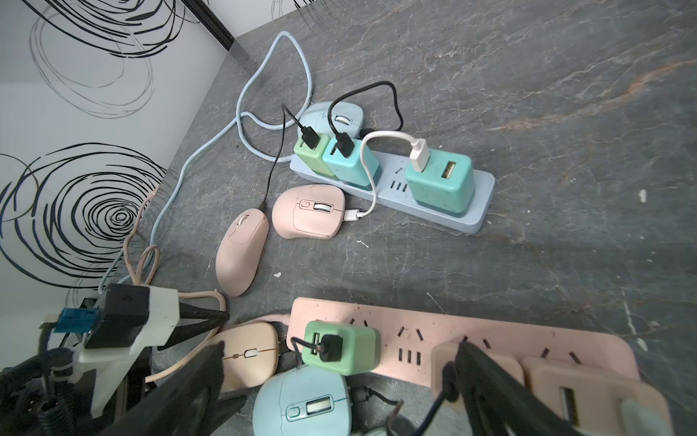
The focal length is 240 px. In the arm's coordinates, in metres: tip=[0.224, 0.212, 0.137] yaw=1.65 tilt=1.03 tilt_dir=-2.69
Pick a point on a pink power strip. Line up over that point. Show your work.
Pink power strip: pixel (414, 328)
Going straight down, the gripper lands at: (416, 351)
Error right in the image ~ 0.000 m
Error up in the image ~ 0.015 m
Image right, in the arm's axes = (cos(yaw), sin(yaw)) = (cos(1.65), sin(1.65)) = (-0.079, 0.997)
Image up, in the arm's axes = (-sin(yaw), cos(yaw)) = (-0.997, -0.079)
Move = error right * image right + error up * image up = 0.000 * (-0.079, 0.997) + 0.015 * (-0.997, -0.079) = (-0.015, -0.001) m
Target = tip + move = (0.224, 0.212) + (-0.015, -0.001) = (0.209, 0.211) m
Length of the move = sqrt((-0.015)**2 + (-0.001)**2) = 0.015 m
Lined up to begin with (within 0.02 m)? 0.015 < 0.02, so yes
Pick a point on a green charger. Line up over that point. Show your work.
Green charger: pixel (341, 348)
Going straight down, the gripper lands at: (416, 351)
Error right in the image ~ -0.033 m
Error up in the image ~ 0.002 m
Image right, in the arm's axes = (cos(yaw), sin(yaw)) = (cos(1.65), sin(1.65)) = (-0.079, 0.997)
Image up, in the arm's axes = (-sin(yaw), cos(yaw)) = (-0.997, -0.079)
Move = error right * image right + error up * image up = -0.033 * (-0.079, 0.997) + 0.002 * (-0.997, -0.079) = (0.001, -0.033) m
Target = tip + move = (0.224, 0.212) + (0.001, -0.033) = (0.225, 0.179) m
Length of the move = sqrt(0.001**2 + (-0.033)**2) = 0.033 m
Lined up to begin with (within 0.02 m)? 0.033 >= 0.02, so no
